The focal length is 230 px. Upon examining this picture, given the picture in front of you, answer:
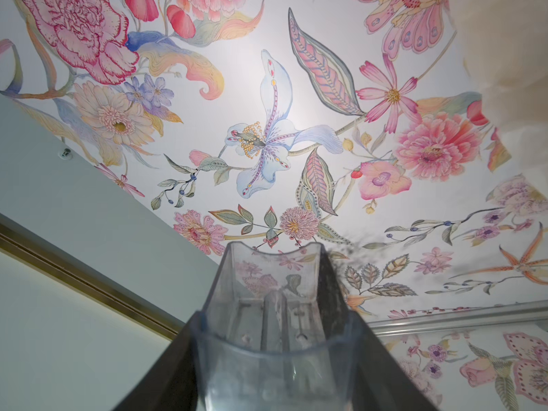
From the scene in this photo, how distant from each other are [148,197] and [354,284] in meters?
0.58

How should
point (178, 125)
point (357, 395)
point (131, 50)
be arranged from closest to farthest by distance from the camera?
1. point (357, 395)
2. point (131, 50)
3. point (178, 125)

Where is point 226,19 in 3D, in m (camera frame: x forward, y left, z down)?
(0.298, 0.064, -0.233)

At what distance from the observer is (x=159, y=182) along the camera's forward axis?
51.7 centimetres

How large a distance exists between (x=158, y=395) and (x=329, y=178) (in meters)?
0.40

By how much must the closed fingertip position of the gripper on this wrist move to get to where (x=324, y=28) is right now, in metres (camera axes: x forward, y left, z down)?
(0.189, -0.064, -0.258)

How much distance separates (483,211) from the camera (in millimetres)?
411

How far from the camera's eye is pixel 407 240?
19.47 inches

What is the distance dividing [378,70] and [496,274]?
0.51 metres

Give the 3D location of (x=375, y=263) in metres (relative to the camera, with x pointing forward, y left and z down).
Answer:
(0.566, -0.248, 0.131)

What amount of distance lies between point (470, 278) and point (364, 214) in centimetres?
30.9

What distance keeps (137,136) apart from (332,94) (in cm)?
37.1

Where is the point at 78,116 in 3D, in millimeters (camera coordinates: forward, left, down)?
(438, 379, -161)

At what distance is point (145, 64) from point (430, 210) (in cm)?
54.7

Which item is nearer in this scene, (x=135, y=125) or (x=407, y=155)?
(x=407, y=155)

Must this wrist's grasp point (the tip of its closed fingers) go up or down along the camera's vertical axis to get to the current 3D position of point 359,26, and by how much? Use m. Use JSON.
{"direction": "up", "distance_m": 0.255}

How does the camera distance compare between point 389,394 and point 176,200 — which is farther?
point 176,200

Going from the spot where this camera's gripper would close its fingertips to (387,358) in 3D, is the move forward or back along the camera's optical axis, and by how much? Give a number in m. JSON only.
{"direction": "back", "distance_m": 0.026}

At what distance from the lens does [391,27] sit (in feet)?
0.89

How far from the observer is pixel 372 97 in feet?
1.07

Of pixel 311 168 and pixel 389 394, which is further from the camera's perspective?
pixel 311 168

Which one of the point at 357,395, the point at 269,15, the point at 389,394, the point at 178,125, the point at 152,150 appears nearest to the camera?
the point at 389,394

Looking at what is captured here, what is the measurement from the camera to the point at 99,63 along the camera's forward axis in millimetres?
363

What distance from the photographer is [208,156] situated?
0.45 metres

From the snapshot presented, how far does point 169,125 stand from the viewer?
0.41 meters

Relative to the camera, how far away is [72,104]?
0.42 metres

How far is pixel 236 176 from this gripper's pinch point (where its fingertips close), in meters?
0.39
